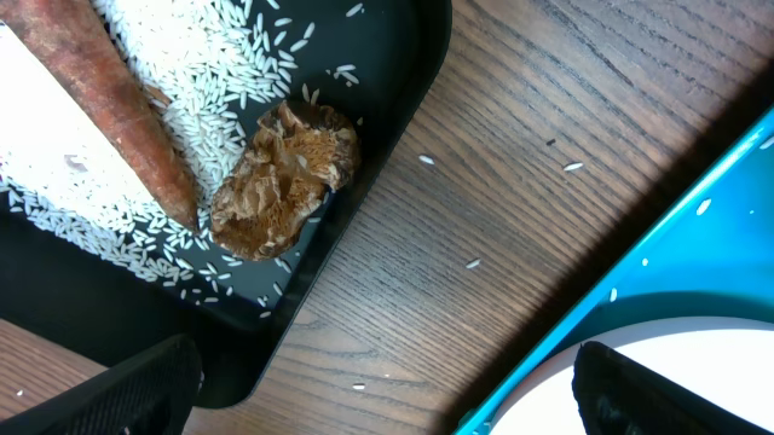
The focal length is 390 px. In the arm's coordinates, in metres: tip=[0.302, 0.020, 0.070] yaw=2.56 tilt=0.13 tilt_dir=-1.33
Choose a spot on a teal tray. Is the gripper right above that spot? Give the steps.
Teal tray: pixel (694, 271)
Where the gripper would land: (403, 232)
Error right in the picture: about 0.119 m
Error up in the picture: about -0.010 m
Picture right, in the arm's axes = (cos(yaw), sin(yaw)) = (cos(2.56), sin(2.56)) = (-0.836, 0.549)
Picture up, in the arm's axes = (-sin(yaw), cos(yaw)) = (-0.549, -0.836)
Move = error right * picture right + error up * picture up = 0.119 * (-0.836, 0.549) + (-0.010) * (-0.549, -0.836) = (-0.094, 0.074) m
Goal = tip + move = (0.302, 0.020) + (-0.094, 0.074) = (0.208, 0.094) m
Distance to move = sqrt((-0.094)^2 + 0.074^2) = 0.120 m
Lined up (within 0.02 m)? 0.120 >= 0.02, so no
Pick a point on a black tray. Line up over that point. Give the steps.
Black tray: pixel (76, 300)
Where the gripper would land: (403, 232)
Error right in the picture: about -0.141 m
Error up in the picture: about -0.029 m
Picture right, in the arm's axes = (cos(yaw), sin(yaw)) = (cos(2.56), sin(2.56)) = (-0.836, 0.549)
Picture up, in the arm's axes = (-sin(yaw), cos(yaw)) = (-0.549, -0.836)
Move = error right * picture right + error up * picture up = -0.141 * (-0.836, 0.549) + (-0.029) * (-0.549, -0.836) = (0.134, -0.053) m
Goal = tip + move = (0.302, 0.020) + (0.134, -0.053) = (0.436, -0.033) m
Distance to move = sqrt(0.134^2 + (-0.053)^2) = 0.144 m
Lined up before the move (within 0.02 m)? 0.144 >= 0.02, so no
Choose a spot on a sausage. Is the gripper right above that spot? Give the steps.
Sausage: pixel (57, 28)
Where the gripper would land: (403, 232)
Error right in the picture: about -0.110 m
Error up in the picture: about 0.077 m
Picture right, in the arm's axes = (cos(yaw), sin(yaw)) = (cos(2.56), sin(2.56)) = (-0.836, 0.549)
Picture up, in the arm's axes = (-sin(yaw), cos(yaw)) = (-0.549, -0.836)
Move = error right * picture right + error up * picture up = -0.110 * (-0.836, 0.549) + 0.077 * (-0.549, -0.836) = (0.050, -0.125) m
Goal = tip + move = (0.302, 0.020) + (0.050, -0.125) = (0.352, -0.105) m
Distance to move = sqrt(0.050^2 + (-0.125)^2) = 0.135 m
Lined up (within 0.02 m)? 0.135 >= 0.02, so no
